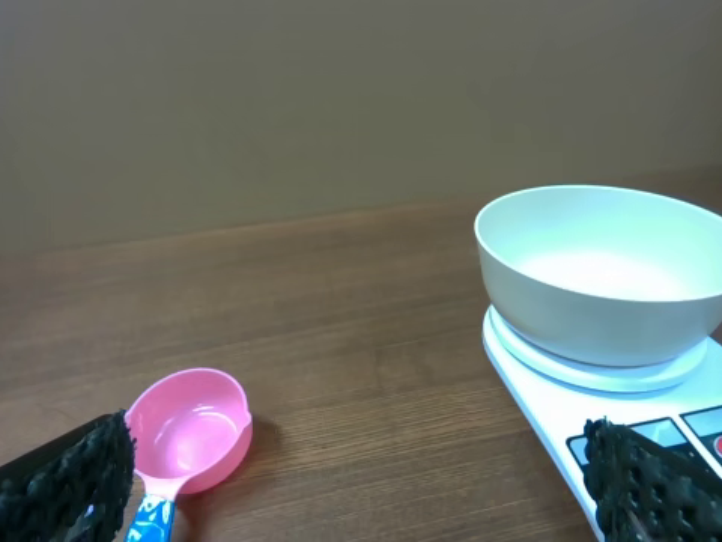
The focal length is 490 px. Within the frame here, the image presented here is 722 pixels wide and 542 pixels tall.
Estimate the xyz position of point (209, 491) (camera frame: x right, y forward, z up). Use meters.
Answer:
(-0.089, 0.287, -0.129)

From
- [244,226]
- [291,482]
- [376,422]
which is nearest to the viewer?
[291,482]

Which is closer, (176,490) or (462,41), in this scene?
(176,490)

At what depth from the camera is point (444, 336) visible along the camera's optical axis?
397 mm

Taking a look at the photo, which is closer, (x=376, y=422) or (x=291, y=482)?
(x=291, y=482)

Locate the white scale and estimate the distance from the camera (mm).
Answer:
(686, 428), 272 mm

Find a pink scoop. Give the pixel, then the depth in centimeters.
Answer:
(190, 432), 31.3 centimeters

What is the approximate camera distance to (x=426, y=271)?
1.599ft

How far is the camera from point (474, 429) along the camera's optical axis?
1.024 feet

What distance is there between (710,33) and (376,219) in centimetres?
47.3

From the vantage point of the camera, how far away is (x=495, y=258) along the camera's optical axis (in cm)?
28.7

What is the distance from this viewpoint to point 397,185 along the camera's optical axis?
627mm

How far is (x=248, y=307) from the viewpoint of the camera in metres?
0.453

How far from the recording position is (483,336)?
1.195ft

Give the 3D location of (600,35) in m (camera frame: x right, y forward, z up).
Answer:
(0.285, 0.570, 0.280)

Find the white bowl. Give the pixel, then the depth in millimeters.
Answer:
[617, 274], 371 millimeters

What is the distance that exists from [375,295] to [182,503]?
0.237 meters

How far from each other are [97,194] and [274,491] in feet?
1.456

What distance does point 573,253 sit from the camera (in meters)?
0.388

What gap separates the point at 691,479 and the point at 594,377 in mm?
242
